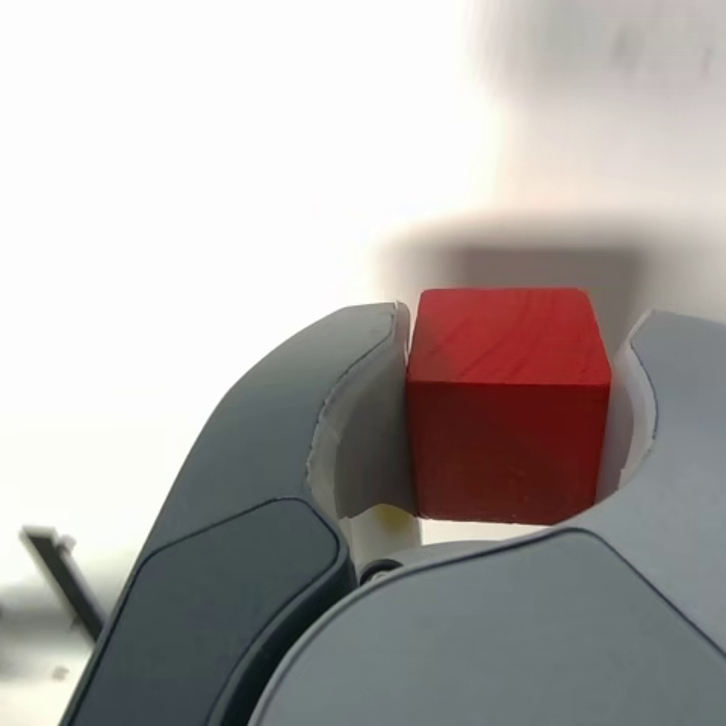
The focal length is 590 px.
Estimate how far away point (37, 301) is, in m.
0.220
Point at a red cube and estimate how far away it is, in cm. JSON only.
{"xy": [507, 386], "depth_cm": 10.9}
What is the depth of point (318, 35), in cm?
15.6
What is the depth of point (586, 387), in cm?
10.6
